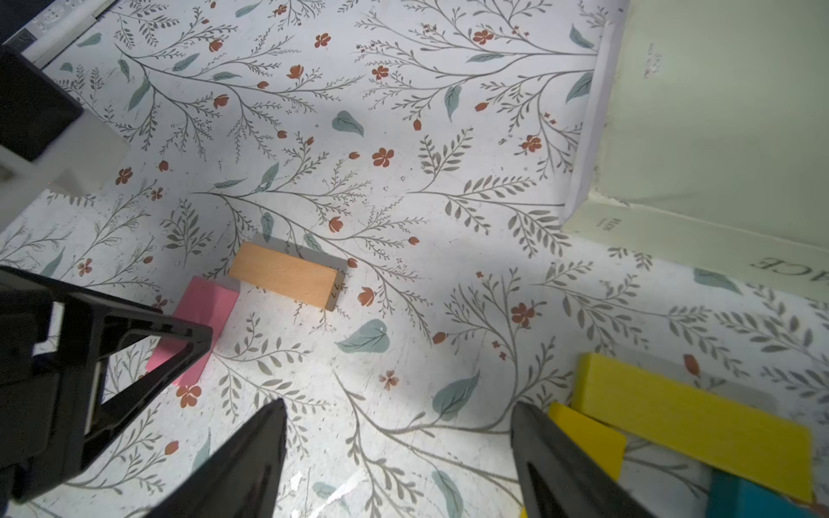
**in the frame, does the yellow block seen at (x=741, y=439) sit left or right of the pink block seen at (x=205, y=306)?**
right

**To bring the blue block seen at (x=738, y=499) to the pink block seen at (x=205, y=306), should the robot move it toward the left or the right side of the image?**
left

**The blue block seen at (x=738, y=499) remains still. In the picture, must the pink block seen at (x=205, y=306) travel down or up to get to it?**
down

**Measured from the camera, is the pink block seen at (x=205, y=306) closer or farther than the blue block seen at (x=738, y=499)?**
farther

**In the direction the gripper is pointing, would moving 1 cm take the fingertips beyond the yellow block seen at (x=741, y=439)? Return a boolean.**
false

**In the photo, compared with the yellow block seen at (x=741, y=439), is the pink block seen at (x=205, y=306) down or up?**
up

